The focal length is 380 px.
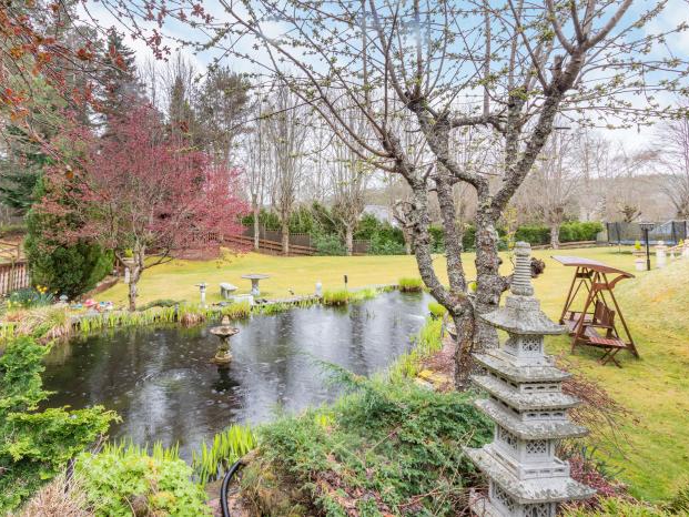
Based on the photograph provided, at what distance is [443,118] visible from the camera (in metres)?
4.74

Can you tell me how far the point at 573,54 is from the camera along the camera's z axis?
3528mm

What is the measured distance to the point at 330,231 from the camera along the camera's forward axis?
30258 mm

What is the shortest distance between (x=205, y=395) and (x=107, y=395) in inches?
62.4

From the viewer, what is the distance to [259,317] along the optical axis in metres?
11.4

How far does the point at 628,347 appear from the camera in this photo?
712 centimetres

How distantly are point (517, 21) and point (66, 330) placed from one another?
10.5m

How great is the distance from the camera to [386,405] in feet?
12.0

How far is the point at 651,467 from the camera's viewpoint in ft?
13.3

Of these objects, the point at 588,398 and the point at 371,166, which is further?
the point at 371,166

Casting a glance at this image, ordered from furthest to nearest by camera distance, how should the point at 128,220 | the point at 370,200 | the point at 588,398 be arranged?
the point at 370,200 → the point at 128,220 → the point at 588,398

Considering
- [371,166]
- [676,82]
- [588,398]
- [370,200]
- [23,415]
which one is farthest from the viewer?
[370,200]

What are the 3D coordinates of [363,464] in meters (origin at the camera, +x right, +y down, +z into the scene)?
(0.15, 1.68, 3.11)

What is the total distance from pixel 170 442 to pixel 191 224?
26.3ft

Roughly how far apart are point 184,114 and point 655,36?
23.1 m

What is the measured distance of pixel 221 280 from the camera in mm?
17066

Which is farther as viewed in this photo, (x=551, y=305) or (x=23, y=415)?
(x=551, y=305)

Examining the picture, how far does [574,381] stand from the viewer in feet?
15.3

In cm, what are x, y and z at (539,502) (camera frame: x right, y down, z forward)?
(122, 153, 244)

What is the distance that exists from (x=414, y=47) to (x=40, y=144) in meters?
3.80

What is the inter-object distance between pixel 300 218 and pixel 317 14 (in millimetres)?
25690

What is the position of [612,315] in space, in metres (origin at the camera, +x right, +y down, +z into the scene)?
(5.18, 1.11, 7.61)
